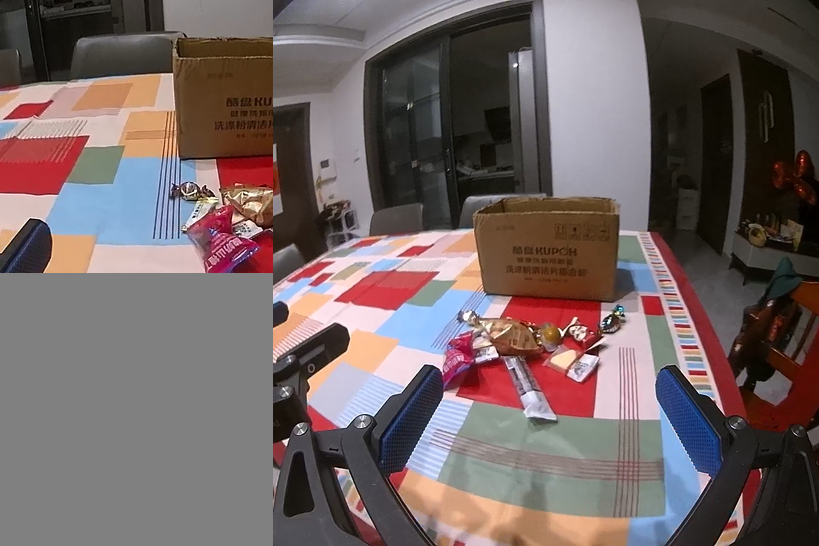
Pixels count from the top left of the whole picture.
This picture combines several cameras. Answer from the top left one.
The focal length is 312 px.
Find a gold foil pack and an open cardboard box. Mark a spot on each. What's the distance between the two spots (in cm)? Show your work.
Gold foil pack: at (261, 202), depth: about 31.4 cm
Open cardboard box: at (255, 103), depth: about 41.2 cm
Offset across the image: about 11.4 cm
Depth offset = 41.2 - 31.4 = 9.8 cm
Straight-line distance = sqrt(offset across the image^2 + depth offset^2) = sqrt(11.4^2 + 9.8^2) = 15.0 cm
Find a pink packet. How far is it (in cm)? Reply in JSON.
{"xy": [223, 247], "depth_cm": 26.8}
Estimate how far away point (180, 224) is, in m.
0.338
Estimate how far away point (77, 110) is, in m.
0.658
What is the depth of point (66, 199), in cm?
38.6
